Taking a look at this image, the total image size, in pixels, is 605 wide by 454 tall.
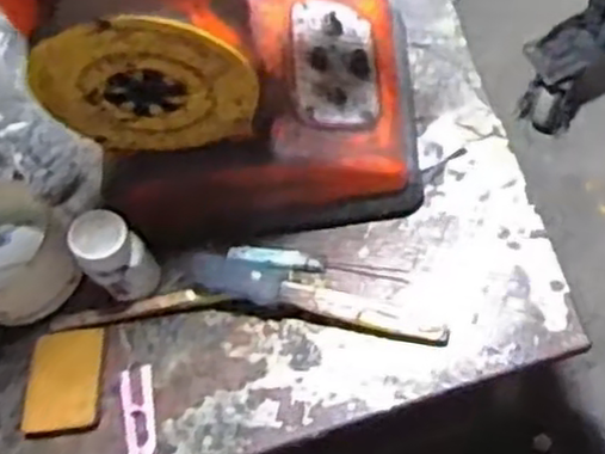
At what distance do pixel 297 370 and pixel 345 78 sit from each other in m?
0.215

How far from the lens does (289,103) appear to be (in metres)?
0.593

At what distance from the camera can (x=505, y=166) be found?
0.647m

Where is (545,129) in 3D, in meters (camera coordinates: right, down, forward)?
(0.316, -0.127, 1.063)

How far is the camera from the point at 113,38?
1.637ft

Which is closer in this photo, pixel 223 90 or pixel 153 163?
pixel 223 90

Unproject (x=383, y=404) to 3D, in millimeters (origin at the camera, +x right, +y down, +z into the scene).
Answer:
(57, 123, 592)

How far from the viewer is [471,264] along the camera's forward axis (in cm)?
62.5

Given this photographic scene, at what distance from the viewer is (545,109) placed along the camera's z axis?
1.031 meters

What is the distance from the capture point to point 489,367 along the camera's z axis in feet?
1.946

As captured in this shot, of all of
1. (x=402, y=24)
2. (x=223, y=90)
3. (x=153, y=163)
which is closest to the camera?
(x=223, y=90)

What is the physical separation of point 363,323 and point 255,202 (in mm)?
118

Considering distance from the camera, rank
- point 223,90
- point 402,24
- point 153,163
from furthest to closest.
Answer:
point 402,24 > point 153,163 > point 223,90

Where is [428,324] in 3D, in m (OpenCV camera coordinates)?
(0.091, 0.070, 0.604)

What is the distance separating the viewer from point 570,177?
106.0 cm

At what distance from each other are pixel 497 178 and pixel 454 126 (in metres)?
0.056

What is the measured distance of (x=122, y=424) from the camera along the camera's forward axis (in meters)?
0.617

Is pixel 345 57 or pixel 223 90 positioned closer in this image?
pixel 223 90

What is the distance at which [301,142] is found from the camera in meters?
0.604

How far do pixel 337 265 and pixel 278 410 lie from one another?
11.5 cm

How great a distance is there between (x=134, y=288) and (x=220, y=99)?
17.7 centimetres

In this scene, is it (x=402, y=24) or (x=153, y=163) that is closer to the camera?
(x=153, y=163)

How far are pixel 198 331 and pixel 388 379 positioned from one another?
0.147 metres
